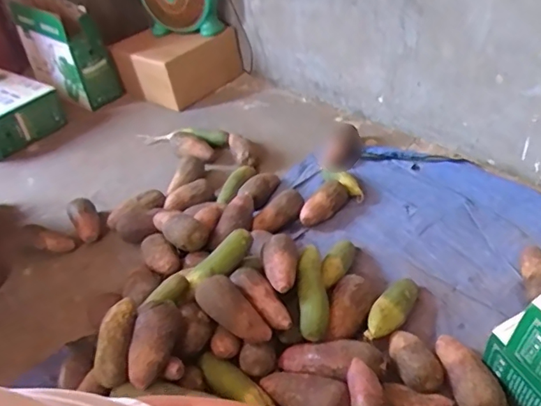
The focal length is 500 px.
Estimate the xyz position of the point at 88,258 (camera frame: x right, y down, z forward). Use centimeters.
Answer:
(-44.5, 13.7, 126.5)

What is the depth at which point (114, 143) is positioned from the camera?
165.8 cm

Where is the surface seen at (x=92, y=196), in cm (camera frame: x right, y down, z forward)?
(-53.0, -1.8, 153.4)

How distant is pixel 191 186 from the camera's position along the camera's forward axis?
4.395ft

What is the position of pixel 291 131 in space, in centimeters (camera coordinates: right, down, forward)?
(7.1, -24.0, 170.1)

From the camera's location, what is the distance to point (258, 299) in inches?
37.45

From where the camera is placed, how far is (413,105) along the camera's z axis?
147.0 cm

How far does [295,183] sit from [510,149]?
0.577 metres

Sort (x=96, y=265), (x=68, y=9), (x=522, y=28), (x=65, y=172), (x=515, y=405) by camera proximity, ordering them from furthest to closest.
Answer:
1. (x=68, y=9)
2. (x=65, y=172)
3. (x=96, y=265)
4. (x=522, y=28)
5. (x=515, y=405)

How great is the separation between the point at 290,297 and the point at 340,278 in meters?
0.124

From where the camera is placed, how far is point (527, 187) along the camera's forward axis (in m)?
1.274

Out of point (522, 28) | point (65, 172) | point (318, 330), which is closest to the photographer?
point (318, 330)

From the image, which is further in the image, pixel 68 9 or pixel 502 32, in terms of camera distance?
pixel 68 9

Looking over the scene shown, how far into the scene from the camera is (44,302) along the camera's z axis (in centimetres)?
111.3

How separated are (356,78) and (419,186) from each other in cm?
45.3

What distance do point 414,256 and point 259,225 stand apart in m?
0.374

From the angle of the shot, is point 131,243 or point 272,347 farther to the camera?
point 131,243

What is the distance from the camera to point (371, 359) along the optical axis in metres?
0.871

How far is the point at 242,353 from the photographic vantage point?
0.921 m

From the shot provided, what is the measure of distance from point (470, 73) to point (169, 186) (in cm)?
85.9

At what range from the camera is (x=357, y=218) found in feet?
4.136

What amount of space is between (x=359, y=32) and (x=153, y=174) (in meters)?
0.728
